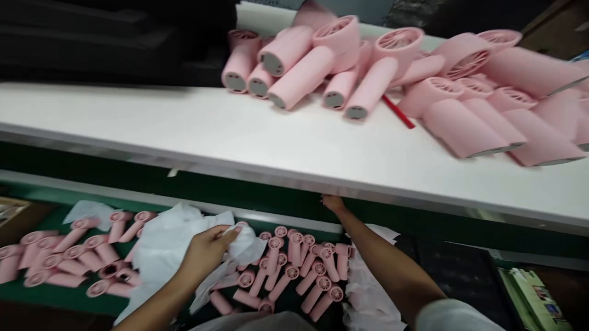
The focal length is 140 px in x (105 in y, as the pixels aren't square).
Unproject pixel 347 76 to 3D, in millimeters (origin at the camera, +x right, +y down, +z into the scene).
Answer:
(62, -129, 158)

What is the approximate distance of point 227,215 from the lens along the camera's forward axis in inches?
19.79

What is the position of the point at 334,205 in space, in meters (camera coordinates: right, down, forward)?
(0.144, 0.172, 0.465)

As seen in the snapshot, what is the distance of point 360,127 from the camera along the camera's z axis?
160mm

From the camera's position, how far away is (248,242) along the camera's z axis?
0.28 metres

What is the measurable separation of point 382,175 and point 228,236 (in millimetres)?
309

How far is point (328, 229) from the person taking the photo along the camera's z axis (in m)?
0.60

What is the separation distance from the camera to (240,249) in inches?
11.00

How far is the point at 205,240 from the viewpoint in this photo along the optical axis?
262mm

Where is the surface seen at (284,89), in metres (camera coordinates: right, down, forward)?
(-0.005, -0.093, 0.133)

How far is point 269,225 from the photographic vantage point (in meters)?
0.55

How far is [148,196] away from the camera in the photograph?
55.9cm

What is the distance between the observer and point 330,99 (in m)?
0.16
